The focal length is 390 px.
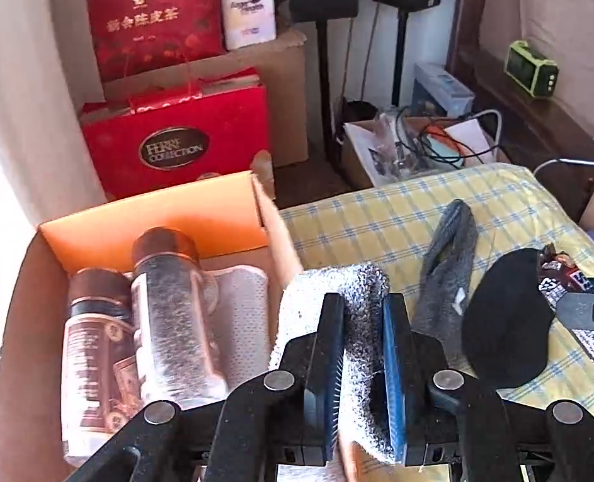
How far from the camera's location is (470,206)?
1.451 feet

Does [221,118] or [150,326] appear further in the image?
[221,118]

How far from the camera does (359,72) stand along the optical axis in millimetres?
1030

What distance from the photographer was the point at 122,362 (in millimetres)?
268

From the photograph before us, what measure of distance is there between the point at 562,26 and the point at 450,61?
1.213 feet

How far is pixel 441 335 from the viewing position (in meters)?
0.315

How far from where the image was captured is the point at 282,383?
7.7cm

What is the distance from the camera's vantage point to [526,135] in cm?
68.7

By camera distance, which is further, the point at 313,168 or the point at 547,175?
the point at 313,168

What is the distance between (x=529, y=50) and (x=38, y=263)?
3.183ft

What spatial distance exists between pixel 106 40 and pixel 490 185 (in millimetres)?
631

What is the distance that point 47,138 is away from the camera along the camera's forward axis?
39.4 centimetres

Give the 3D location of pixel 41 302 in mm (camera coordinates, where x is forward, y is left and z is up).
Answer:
(317, 251, -65)

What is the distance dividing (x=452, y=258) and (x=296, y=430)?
0.338m

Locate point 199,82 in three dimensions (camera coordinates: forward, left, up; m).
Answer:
(0.591, 0.169, 0.256)

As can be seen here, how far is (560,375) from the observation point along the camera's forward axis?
279mm

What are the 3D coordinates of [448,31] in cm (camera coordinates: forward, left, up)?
(98.5, -44.3, 63.5)

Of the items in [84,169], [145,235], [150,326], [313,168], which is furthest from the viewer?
[313,168]

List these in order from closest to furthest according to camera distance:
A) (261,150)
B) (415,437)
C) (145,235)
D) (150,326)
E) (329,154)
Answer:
(415,437), (150,326), (145,235), (261,150), (329,154)

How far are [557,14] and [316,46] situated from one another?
2.120 ft

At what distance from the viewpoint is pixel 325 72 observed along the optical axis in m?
0.865

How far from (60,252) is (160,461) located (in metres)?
0.379

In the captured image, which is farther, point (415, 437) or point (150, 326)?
point (150, 326)
